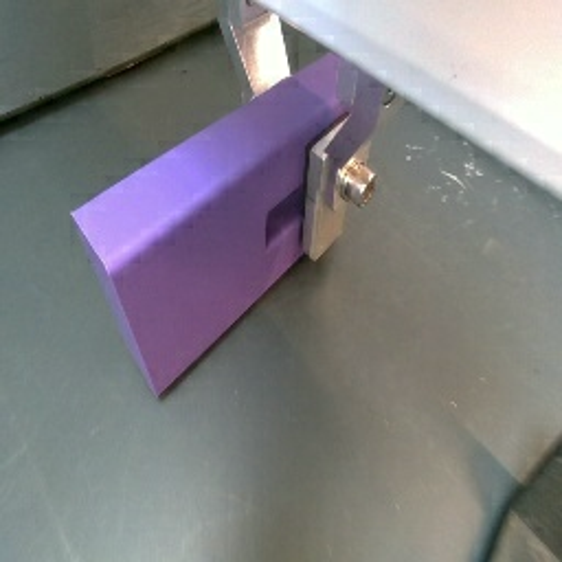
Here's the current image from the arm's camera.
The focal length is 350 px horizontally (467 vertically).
Quick one: depth of the spot at (x=126, y=497)?
A. 10.6cm B. 42.0cm C. 83.7cm D. 21.1cm
A
How distant is the spot at (x=455, y=246) from the spot at (x=315, y=150)?
A. 8.4cm B. 5.6cm C. 2.5cm D. 3.7cm
A
From where the camera is, is the spot at (x=268, y=479) the more distant one compared to the spot at (x=130, y=91)?
A. Yes B. No
B
